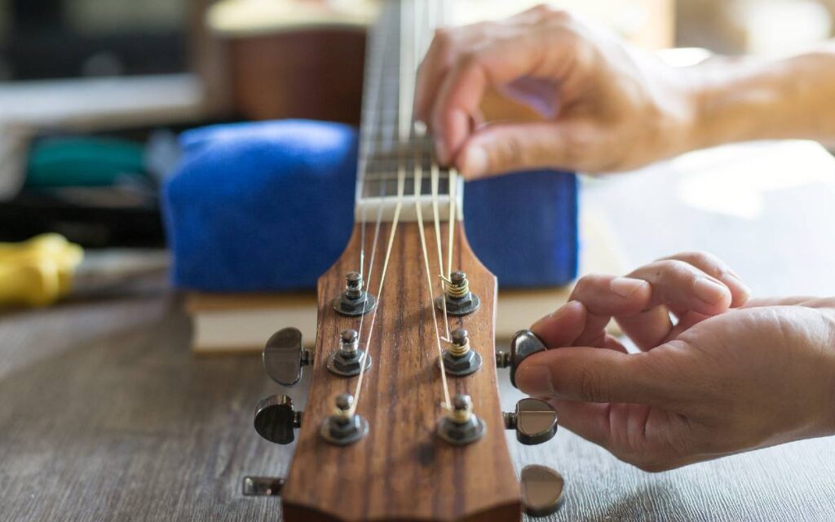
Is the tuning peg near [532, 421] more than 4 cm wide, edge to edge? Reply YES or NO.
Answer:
NO
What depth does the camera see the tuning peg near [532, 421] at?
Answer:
51.0 cm
